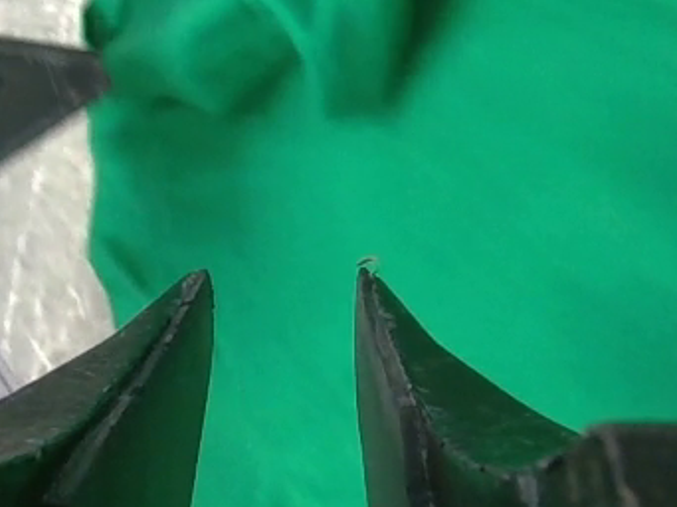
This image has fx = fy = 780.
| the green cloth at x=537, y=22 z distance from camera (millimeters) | 189 |
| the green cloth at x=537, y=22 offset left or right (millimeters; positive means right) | 60 |
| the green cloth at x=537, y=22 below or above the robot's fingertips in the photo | above |
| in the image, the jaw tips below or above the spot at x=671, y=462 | above |
